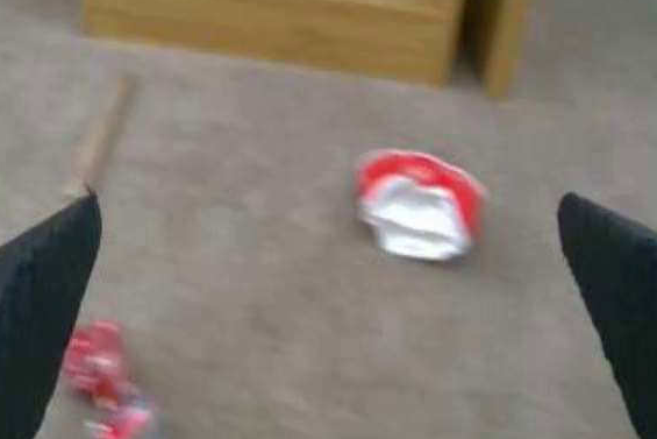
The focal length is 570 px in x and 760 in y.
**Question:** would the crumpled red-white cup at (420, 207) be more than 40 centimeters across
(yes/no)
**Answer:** no

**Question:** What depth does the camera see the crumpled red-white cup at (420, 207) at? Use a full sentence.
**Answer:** The crumpled red-white cup at (420, 207) is at a depth of 63.3 centimeters.

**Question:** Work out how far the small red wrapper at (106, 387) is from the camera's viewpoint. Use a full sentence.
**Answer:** The distance from the camera to the small red wrapper at (106, 387) is 48.2 centimeters.

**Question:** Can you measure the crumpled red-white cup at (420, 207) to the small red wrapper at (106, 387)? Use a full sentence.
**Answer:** The Euclidean distance from the crumpled red-white cup at (420, 207) to the small red wrapper at (106, 387) measures 36.0 centimeters.

